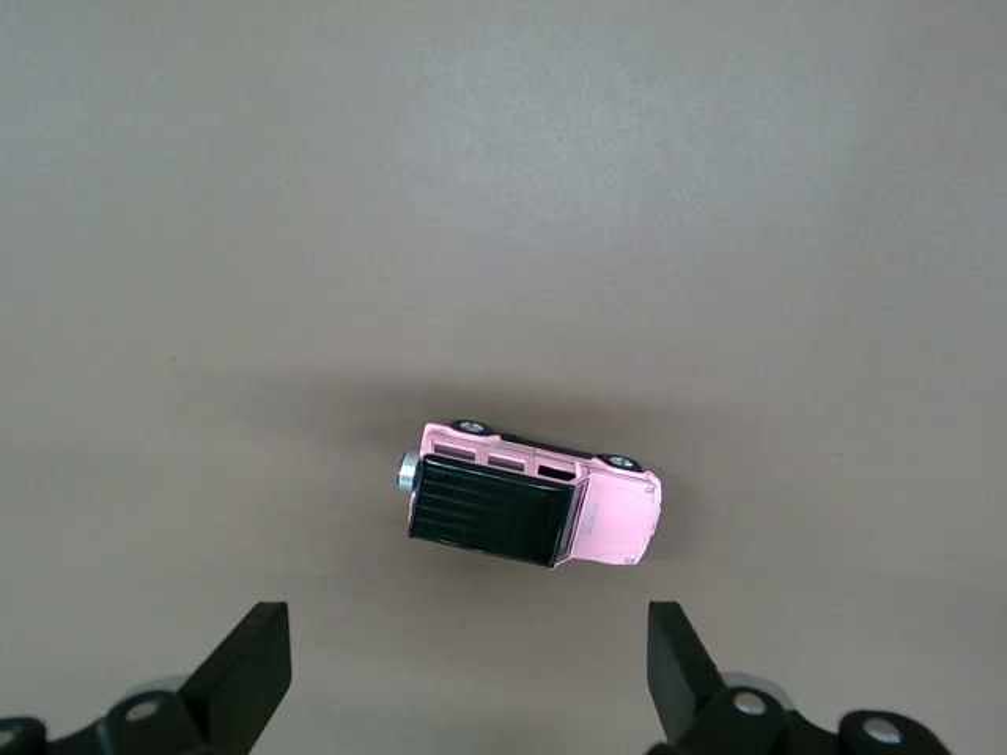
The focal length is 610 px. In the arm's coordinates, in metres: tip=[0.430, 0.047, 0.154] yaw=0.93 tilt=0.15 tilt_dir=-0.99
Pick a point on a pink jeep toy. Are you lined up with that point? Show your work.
Pink jeep toy: at (497, 494)
Spot straight below the gripper: (498, 462)
Offset right in the image: about 0.000 m
Offset up in the image: about -0.012 m
Image right, in the arm's axes = (cos(yaw), sin(yaw)) = (cos(0.93), sin(0.93)) = (0.598, 0.802)
Image up, in the arm's axes = (-sin(yaw), cos(yaw)) = (-0.802, 0.598)
Move = offset right * image right + offset up * image up = 0.000 * (0.598, 0.802) + (-0.012) * (-0.802, 0.598) = (0.010, -0.007) m
New position = tip + move = (0.430, 0.047) + (0.010, -0.007) = (0.440, 0.040) m
Length of the move = sqrt(0.010^2 + (-0.007)^2) = 0.012 m
Lined up (within 0.02 m)? 0.012 < 0.02, so yes
